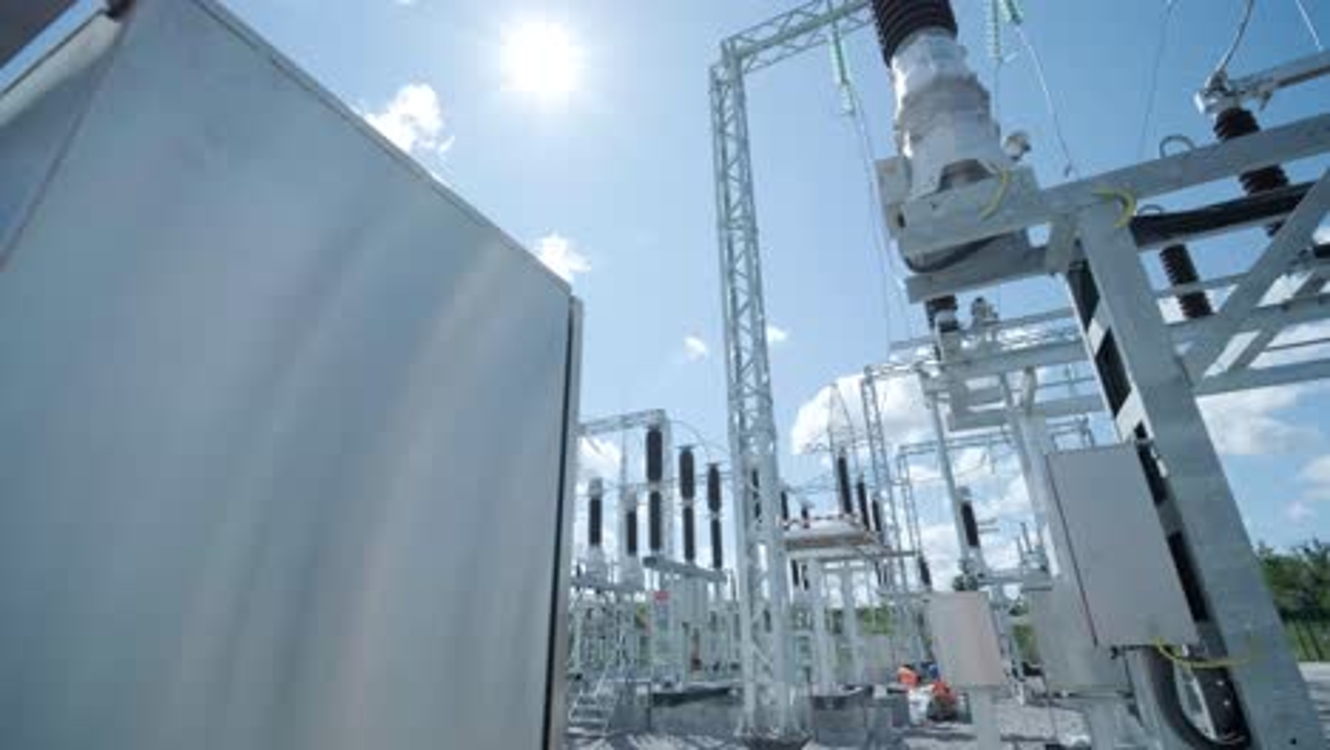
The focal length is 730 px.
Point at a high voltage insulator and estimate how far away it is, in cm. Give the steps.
Pixel: (1251, 177)
Opposite edges: (1229, 109), (1280, 225)
Span in pixels = sqrt((1280 - 1229)^2 + (225 - 109)^2) = 127 px
Physical span ≈ 75.0 cm
Distance = focal length * physical span / span in pixels = 730 * 75.0 / 127 = 431.1 cm
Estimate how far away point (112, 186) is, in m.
1.106
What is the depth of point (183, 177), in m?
1.169
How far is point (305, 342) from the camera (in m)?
1.254
